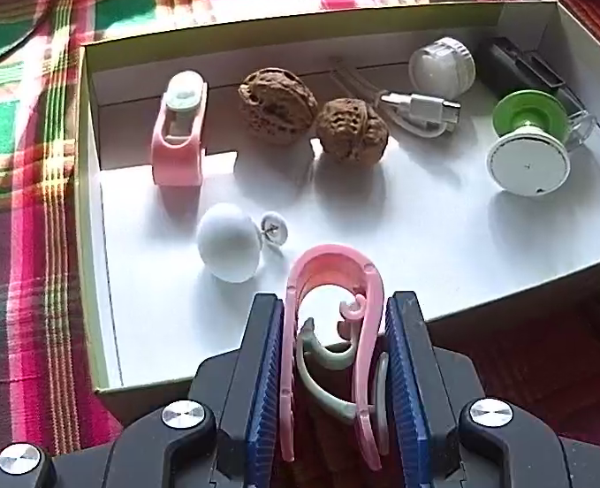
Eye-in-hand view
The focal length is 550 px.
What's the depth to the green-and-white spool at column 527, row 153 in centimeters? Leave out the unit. 19.7
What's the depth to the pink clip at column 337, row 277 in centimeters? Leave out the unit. 12.8
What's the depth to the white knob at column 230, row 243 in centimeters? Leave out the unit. 17.0
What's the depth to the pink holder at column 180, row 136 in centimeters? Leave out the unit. 19.8
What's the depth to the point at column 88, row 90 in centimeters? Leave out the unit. 20.7
